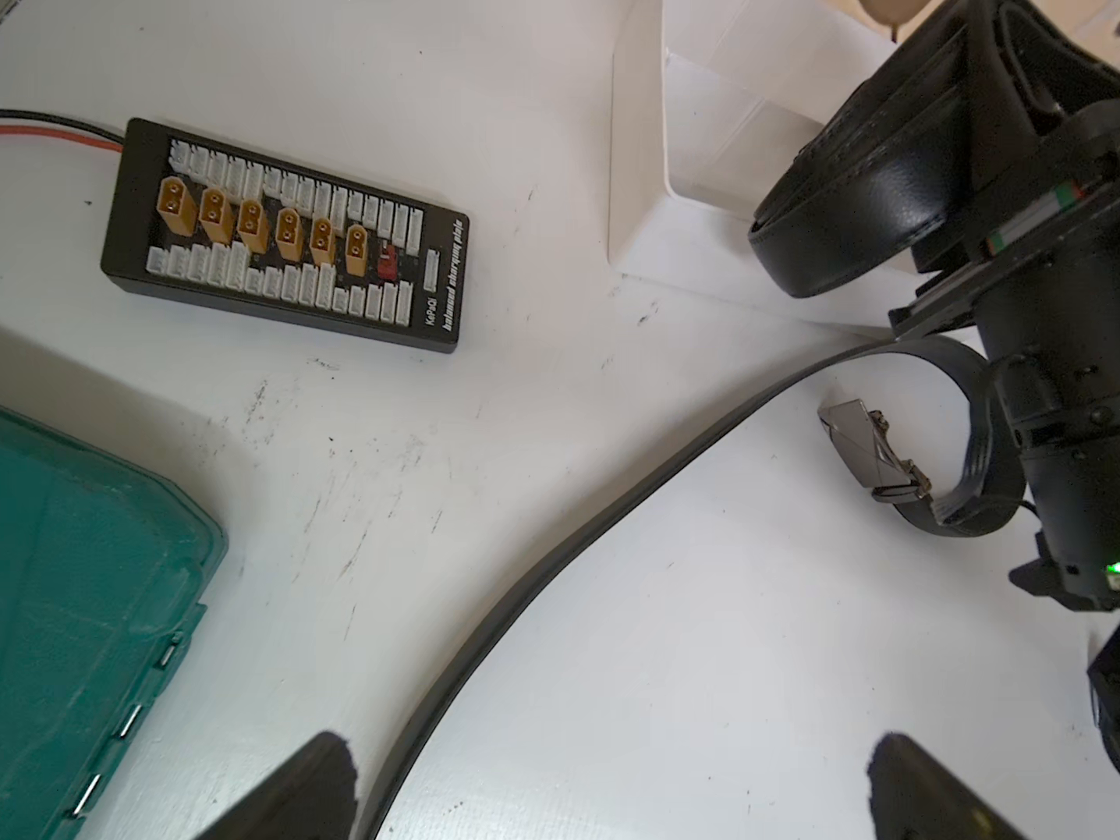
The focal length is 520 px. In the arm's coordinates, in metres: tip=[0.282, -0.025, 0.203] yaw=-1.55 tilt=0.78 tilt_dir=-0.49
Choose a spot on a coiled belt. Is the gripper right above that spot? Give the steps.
Coiled belt: at (859, 206)
Where the gripper would land: (447, 639)
Gap right in the image ~ 0.123 m
Gap up in the image ~ 0.164 m
Image right, in the arm's axes = (cos(yaw), sin(yaw)) = (cos(-1.55), sin(-1.55)) = (0.021, -1.000)
Image up, in the arm's axes = (-sin(yaw), cos(yaw)) = (1.000, 0.021)
Move = gap right * image right + gap up * image up = 0.123 * (0.021, -1.000) + 0.164 * (1.000, 0.021) = (0.167, -0.120) m
Goal = tip + move = (0.282, -0.025) + (0.167, -0.120) = (0.449, -0.145) m
Length of the move = sqrt(0.167**2 + (-0.120)**2) = 0.206 m
Lined up (within 0.02 m)? 0.206 >= 0.02, so no
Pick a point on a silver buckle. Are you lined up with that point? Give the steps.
Silver buckle: at (871, 451)
Where the gripper would land: (447, 639)
Gap right in the image ~ 0.272 m
Gap up in the image ~ 0.107 m
Image right, in the arm's axes = (cos(yaw), sin(yaw)) = (cos(-1.55), sin(-1.55)) = (0.021, -1.000)
Image up, in the arm's axes = (-sin(yaw), cos(yaw)) = (1.000, 0.021)
Move = gap right * image right + gap up * image up = 0.272 * (0.021, -1.000) + 0.107 * (1.000, 0.021) = (0.113, -0.270) m
Goal = tip + move = (0.282, -0.025) + (0.113, -0.270) = (0.395, -0.295) m
Length of the move = sqrt(0.113**2 + (-0.270)**2) = 0.293 m
Lined up (within 0.02 m)? 0.293 >= 0.02, so no
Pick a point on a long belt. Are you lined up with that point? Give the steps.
Long belt: at (487, 627)
Where the gripper would land: (447, 639)
Gap right in the image ~ 0.016 m
Gap up in the image ~ 0.007 m
Image right, in the arm's axes = (cos(yaw), sin(yaw)) = (cos(-1.55), sin(-1.55)) = (0.021, -1.000)
Image up, in the arm's axes = (-sin(yaw), cos(yaw)) = (1.000, 0.021)
Move = gap right * image right + gap up * image up = 0.016 * (0.021, -1.000) + 0.007 * (1.000, 0.021) = (0.007, -0.016) m
Goal = tip + move = (0.282, -0.025) + (0.007, -0.016) = (0.289, -0.041) m
Length of the move = sqrt(0.007**2 + (-0.016)**2) = 0.017 m
Lined up (within 0.02 m)? 0.017 < 0.02, so yes
